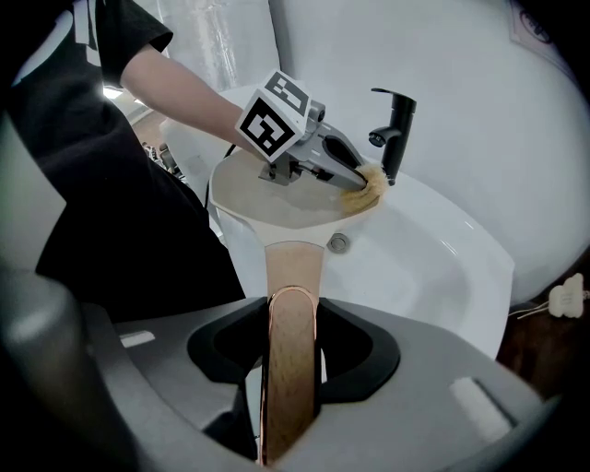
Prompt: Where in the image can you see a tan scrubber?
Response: x=371, y=182

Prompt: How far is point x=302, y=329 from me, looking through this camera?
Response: About 75 mm

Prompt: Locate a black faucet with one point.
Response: x=397, y=128

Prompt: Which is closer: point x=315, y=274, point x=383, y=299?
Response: Point x=315, y=274

